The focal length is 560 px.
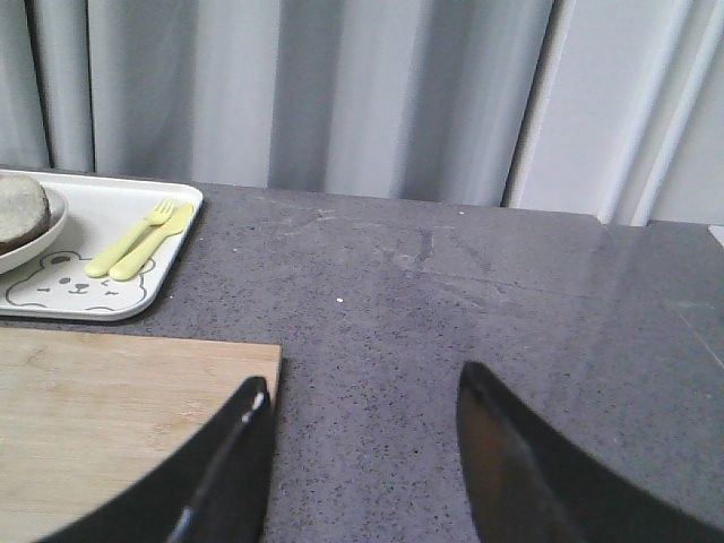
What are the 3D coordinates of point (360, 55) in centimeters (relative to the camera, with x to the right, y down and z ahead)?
(0.2, -24.3, 67.2)

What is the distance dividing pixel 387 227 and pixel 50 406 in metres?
0.41

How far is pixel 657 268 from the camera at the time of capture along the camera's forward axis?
0.65 m

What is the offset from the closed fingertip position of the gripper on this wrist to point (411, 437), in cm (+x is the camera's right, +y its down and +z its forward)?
(3.4, 9.5, 27.9)

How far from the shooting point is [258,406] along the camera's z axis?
9.7 cm

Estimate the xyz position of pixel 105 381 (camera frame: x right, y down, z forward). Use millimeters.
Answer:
(-175, 85, 389)

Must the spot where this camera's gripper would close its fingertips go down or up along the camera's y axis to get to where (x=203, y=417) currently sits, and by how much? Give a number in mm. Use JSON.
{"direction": "down", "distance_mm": 74}

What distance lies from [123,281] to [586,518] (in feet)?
1.68

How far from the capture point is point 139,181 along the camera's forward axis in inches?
26.56

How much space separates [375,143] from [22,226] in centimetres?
41.2

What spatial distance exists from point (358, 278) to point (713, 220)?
1.740 ft

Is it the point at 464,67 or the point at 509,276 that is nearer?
the point at 509,276

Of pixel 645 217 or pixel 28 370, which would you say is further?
pixel 645 217

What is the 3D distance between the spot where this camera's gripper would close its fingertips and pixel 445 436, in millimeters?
305

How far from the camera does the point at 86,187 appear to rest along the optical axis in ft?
2.19

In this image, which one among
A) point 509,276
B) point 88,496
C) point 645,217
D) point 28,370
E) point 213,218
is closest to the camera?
point 88,496

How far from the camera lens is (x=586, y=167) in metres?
0.72

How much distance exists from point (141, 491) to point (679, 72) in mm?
742

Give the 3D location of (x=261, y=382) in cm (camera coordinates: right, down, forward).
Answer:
(-1.9, 2.4, 10.7)

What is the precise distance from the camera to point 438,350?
0.48 meters

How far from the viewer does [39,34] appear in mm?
651

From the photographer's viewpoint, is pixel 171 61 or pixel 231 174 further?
pixel 231 174

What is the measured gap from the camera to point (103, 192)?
0.66 m

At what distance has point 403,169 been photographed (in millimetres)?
744

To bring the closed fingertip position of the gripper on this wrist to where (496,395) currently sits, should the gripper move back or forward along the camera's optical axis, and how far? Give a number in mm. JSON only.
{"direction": "back", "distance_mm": 19}

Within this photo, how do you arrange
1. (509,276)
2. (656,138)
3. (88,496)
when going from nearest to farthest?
1. (88,496)
2. (509,276)
3. (656,138)

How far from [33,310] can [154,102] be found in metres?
0.35
